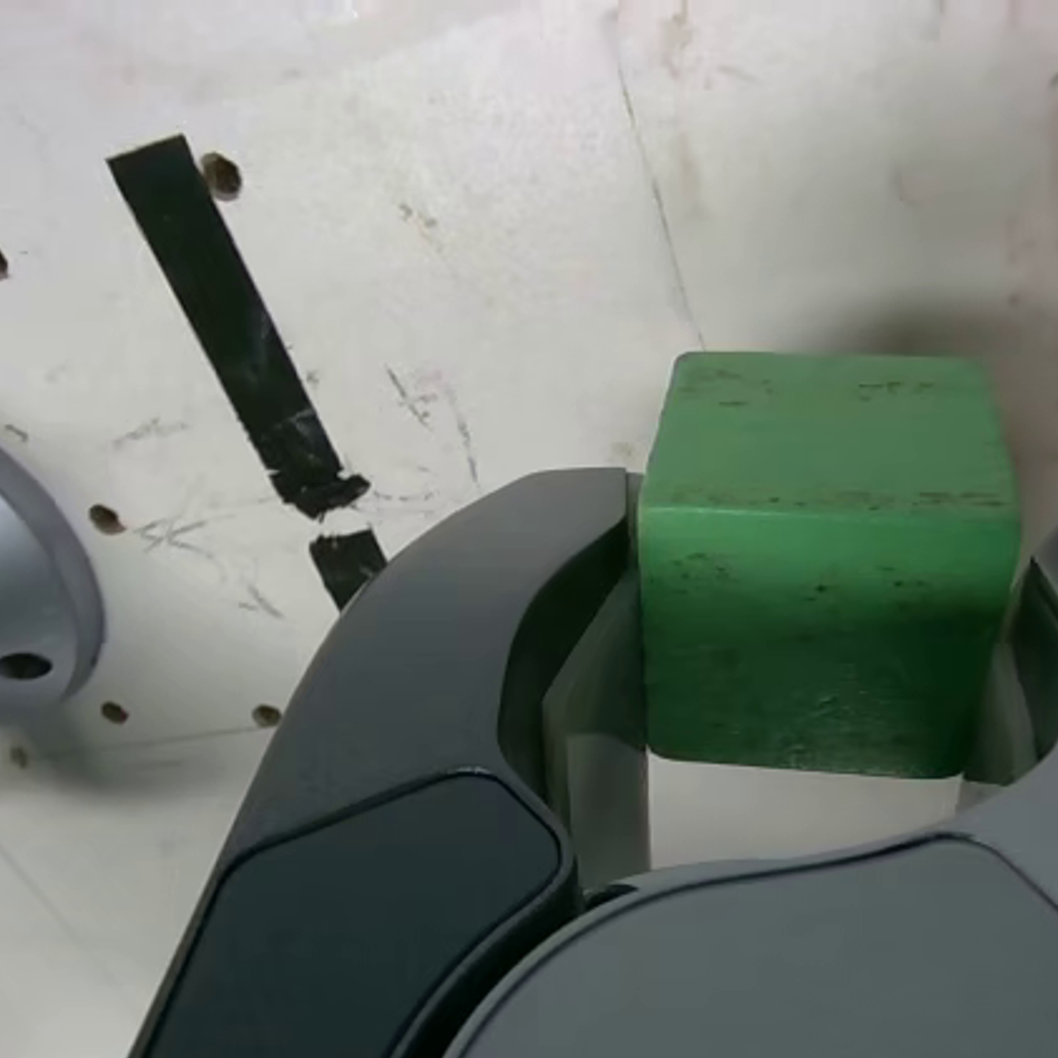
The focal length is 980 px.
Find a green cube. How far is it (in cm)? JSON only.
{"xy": [833, 569], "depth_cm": 9.8}
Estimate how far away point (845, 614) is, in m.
0.10
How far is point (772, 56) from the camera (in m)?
0.18
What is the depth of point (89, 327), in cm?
22.9
